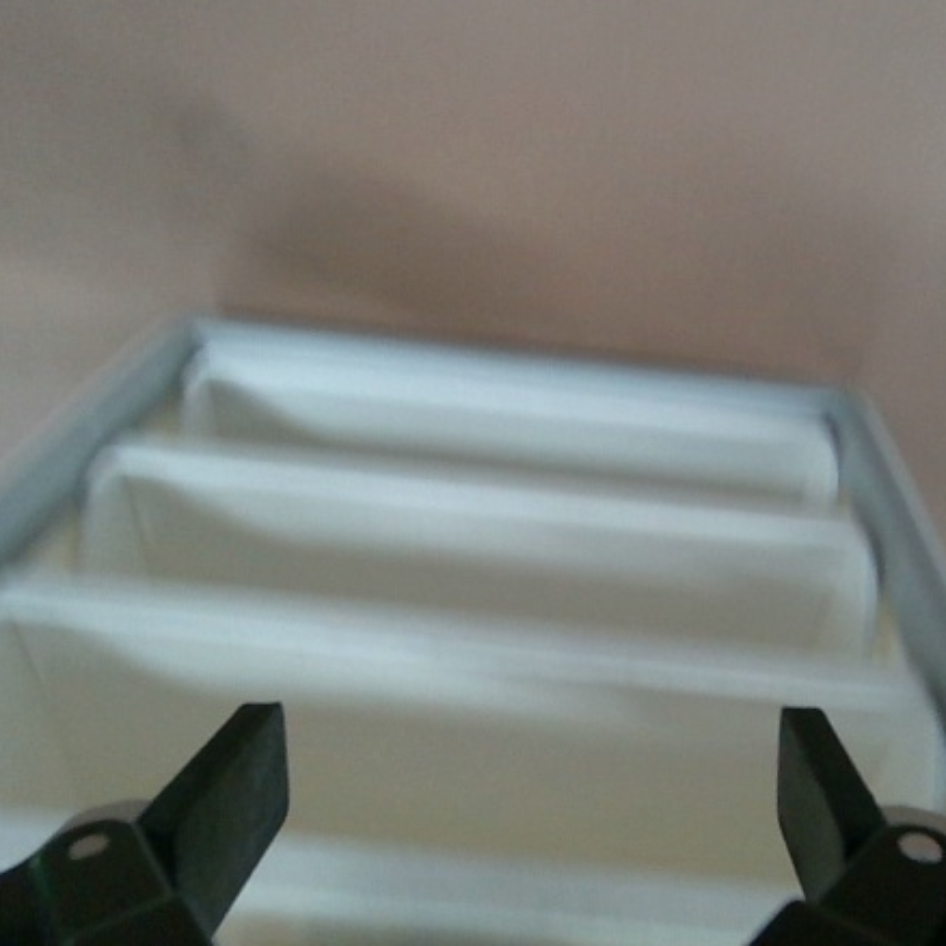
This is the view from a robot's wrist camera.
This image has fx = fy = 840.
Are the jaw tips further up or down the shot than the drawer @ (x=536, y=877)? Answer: up
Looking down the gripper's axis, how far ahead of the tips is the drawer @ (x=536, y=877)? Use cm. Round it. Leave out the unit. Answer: 1
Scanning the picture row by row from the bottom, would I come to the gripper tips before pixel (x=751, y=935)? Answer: no
